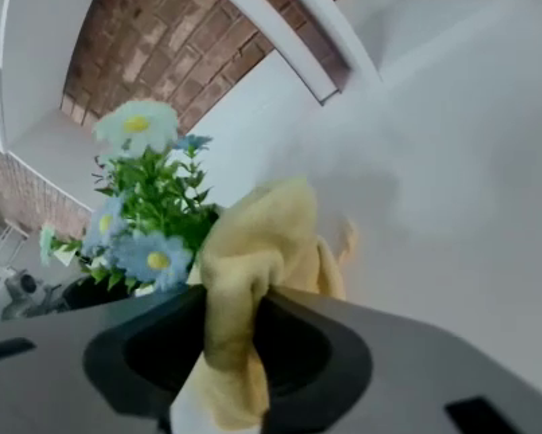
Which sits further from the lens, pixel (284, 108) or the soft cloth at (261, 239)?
Pixel (284, 108) is the farther one.
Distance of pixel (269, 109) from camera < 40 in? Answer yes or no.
Yes
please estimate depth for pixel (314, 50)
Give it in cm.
36 cm from the camera.
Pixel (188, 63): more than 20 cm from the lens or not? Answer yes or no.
Yes
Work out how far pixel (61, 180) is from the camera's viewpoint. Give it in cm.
Somewhere near 39 cm.
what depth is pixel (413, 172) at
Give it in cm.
16 cm, roughly.
